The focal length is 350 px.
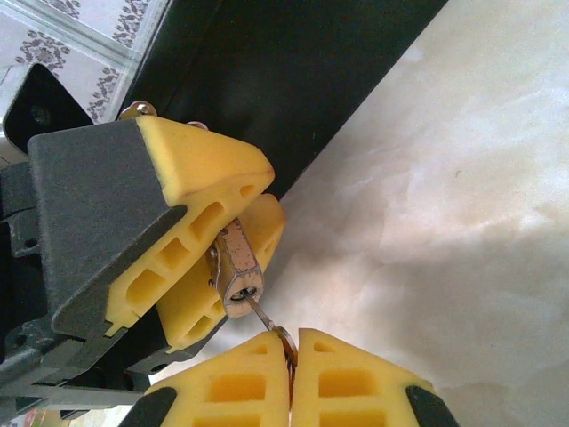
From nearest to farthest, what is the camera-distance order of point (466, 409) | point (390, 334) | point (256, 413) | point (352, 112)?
point (256, 413) → point (466, 409) → point (390, 334) → point (352, 112)

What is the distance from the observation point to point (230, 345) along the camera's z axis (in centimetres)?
18.1

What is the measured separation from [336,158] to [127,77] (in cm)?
75.5

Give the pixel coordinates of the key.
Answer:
(261,314)

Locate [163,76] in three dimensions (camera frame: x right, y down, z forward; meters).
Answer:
(-0.044, -0.051, 0.125)

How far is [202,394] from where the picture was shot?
0.06m

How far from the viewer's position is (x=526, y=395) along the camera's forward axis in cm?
7.6

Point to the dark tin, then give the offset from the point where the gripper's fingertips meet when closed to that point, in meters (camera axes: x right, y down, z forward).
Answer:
(293, 71), offset (0.003, -0.092, 0.042)

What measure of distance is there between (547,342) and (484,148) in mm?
54

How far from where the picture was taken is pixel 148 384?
0.13 metres

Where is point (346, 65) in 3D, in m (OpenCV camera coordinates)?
(0.025, -0.061, 0.140)

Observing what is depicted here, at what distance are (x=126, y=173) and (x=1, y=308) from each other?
4.8cm

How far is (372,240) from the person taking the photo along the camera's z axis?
0.411 ft

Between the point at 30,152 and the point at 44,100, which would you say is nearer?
the point at 30,152

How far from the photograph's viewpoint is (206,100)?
135mm

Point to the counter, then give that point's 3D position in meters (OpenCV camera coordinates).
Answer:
(444, 222), at (0.048, 0.002, 0.105)

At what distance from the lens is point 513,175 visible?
92 millimetres

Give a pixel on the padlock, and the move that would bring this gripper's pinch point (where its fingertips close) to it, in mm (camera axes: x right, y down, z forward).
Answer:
(237, 274), offset (-14, -19, 8)

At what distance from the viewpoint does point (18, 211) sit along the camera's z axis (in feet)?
0.33

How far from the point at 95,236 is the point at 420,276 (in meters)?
0.09

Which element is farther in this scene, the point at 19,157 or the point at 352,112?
the point at 352,112
